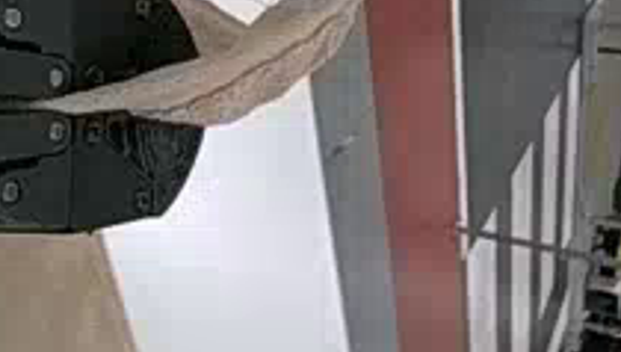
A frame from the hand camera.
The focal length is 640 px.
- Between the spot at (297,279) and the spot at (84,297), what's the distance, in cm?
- Approximately 24.0 centimetres.
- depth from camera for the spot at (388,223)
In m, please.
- Around 2.989 metres.
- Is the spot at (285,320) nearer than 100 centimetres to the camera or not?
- Yes.
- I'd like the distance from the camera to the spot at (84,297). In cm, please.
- Roughly 40.7 centimetres from the viewpoint.
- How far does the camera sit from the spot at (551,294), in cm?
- The camera is 657.6 centimetres from the spot at (551,294).
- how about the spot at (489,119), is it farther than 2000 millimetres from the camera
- Yes.
